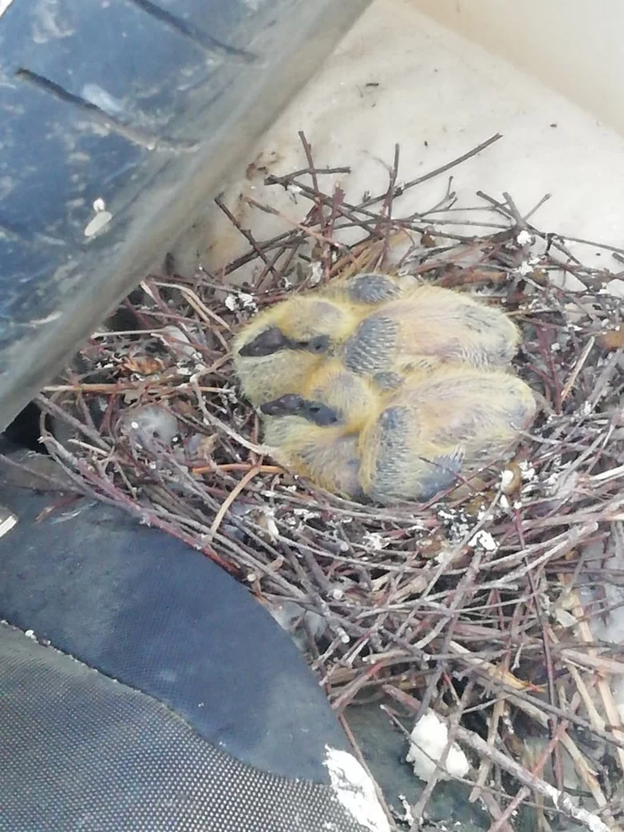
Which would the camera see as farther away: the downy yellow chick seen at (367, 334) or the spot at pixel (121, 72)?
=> The downy yellow chick seen at (367, 334)
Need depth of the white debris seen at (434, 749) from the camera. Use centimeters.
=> 42.5 centimeters
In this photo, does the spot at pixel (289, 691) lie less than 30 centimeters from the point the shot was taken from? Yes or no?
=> No
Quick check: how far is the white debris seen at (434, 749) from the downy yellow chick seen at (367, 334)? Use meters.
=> 0.147 meters
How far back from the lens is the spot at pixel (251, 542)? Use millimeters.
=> 459 millimeters
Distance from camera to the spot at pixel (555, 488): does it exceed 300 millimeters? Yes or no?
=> Yes
